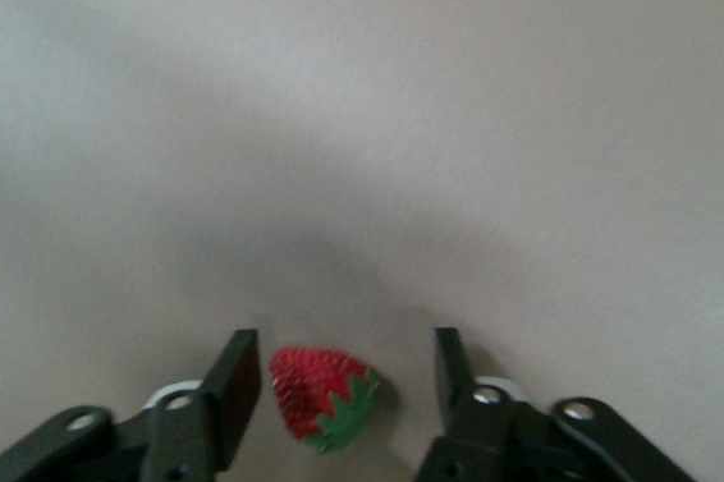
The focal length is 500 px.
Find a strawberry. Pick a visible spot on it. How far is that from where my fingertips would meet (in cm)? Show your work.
Where the fingertips would meet: at (347, 362), depth ≈ 16.4 cm
Strawberry: at (324, 388), depth ≈ 16.1 cm
Forward = object depth − fingertip depth = 16.1 − 16.4 = -0.3 cm
Right of the fingertips ≈ -0.8 cm
Down from the fingertips ≈ 0.8 cm
Straight-line distance = √(forward² + right² + down²) = √((-0.3)² + (-0.8)² + 0.8²) = 1.2 cm
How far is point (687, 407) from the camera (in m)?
0.144
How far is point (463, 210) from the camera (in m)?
0.179
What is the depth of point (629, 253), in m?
0.159
